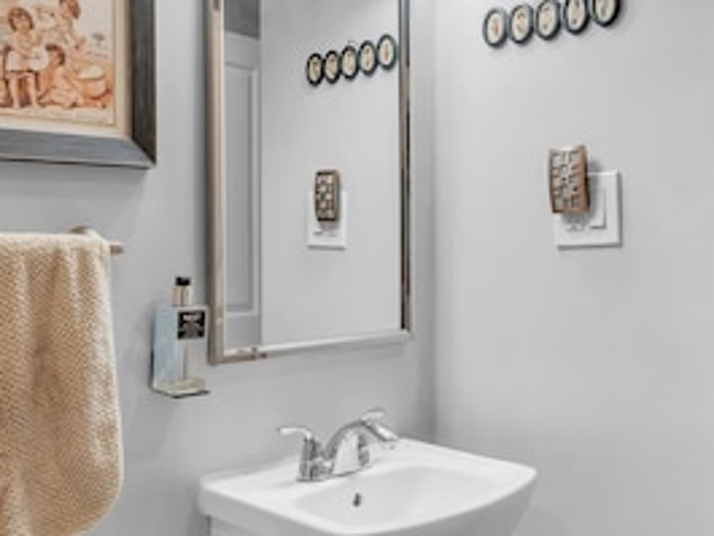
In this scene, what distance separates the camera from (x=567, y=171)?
1564mm

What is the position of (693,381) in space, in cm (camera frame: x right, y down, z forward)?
(60, 20, 143)

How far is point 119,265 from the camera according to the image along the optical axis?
1.31 m

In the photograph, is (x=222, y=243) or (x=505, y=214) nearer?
(x=222, y=243)

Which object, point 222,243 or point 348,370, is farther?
point 348,370

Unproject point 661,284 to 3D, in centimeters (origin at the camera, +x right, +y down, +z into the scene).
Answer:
(56, 3, 147)

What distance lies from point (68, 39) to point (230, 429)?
2.28 feet

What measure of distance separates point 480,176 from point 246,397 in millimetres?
691

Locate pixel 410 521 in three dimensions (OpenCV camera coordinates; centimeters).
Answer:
(8, 37, 121)

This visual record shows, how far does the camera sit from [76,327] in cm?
112

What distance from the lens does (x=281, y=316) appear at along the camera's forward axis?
1561mm

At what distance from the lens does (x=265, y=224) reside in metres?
1.53

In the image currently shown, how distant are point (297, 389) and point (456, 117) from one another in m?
0.70

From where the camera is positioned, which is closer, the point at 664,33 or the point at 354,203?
the point at 664,33

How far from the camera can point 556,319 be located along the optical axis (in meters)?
1.64

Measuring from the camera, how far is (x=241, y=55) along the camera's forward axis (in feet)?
4.85

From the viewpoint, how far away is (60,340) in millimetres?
1118

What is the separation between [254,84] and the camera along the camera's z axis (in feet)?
4.94

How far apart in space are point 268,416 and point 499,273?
22.6 inches

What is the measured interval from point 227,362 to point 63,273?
0.41 m

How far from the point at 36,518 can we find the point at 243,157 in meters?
0.68
